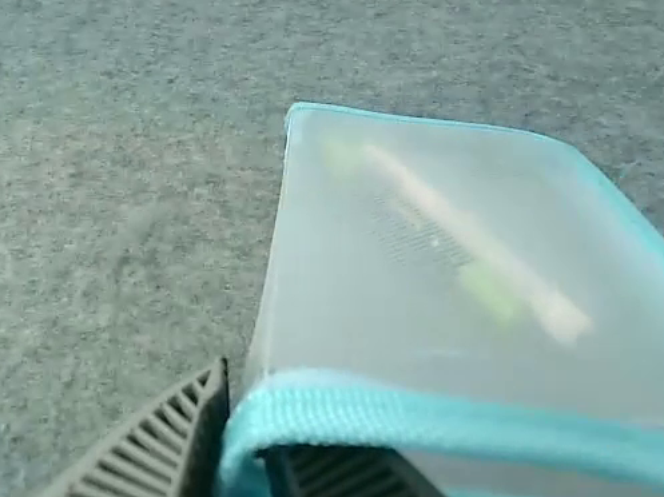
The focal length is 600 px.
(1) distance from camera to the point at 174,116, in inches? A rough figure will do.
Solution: 13 inches.
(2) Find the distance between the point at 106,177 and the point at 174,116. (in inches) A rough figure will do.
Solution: 2 inches.
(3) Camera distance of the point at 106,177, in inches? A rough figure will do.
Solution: 12 inches.
